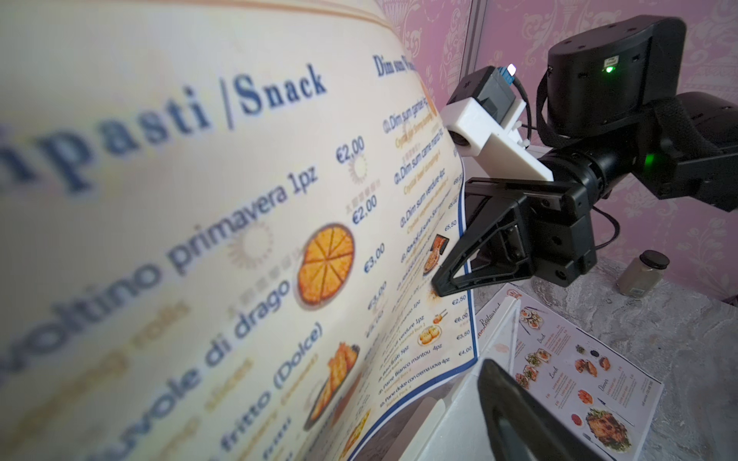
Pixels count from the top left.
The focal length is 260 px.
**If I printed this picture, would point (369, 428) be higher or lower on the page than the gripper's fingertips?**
In the picture, point (369, 428) appears lower than the gripper's fingertips.

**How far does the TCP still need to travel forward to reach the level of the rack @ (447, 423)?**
5.7 centimeters along the approach axis.

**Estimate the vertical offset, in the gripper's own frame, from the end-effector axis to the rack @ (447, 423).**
The gripper should go 13.9 centimeters down.

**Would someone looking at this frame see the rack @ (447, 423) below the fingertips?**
Yes.

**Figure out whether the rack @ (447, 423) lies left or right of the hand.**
From what I can see, right.

